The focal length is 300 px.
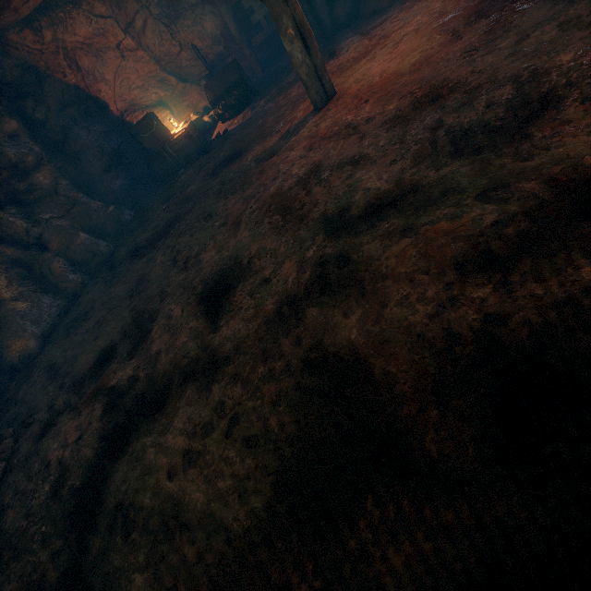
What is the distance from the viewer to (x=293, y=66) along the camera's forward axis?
590cm

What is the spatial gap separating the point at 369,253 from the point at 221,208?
3.77 m

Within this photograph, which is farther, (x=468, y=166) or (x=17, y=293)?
(x=17, y=293)

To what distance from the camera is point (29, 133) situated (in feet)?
31.0

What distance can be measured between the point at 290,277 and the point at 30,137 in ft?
36.5

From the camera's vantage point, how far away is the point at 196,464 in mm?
2668

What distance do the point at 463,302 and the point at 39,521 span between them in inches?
190

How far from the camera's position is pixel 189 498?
2.51 meters

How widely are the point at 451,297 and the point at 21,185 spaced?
11.4 metres

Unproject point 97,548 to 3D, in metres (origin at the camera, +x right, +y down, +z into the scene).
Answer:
(-1.81, 2.32, 2.70)

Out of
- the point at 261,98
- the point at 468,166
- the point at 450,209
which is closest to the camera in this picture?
the point at 450,209

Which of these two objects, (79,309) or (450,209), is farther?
(79,309)

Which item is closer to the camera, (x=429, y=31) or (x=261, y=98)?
(x=429, y=31)

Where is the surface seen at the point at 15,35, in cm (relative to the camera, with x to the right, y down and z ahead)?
(-771, -715, 812)

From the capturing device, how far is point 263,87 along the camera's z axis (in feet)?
35.0

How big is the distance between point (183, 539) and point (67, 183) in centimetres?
1073

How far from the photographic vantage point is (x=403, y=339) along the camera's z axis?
7.43 ft

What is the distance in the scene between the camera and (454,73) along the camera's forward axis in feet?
13.5

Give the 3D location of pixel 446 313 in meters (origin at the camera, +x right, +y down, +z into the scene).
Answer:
(1.12, 0.13, 2.20)

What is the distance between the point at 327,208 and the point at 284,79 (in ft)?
26.0

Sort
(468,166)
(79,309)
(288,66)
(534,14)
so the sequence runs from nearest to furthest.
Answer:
(468,166), (534,14), (79,309), (288,66)

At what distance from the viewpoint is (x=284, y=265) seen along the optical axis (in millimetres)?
3781

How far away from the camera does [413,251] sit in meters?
2.68
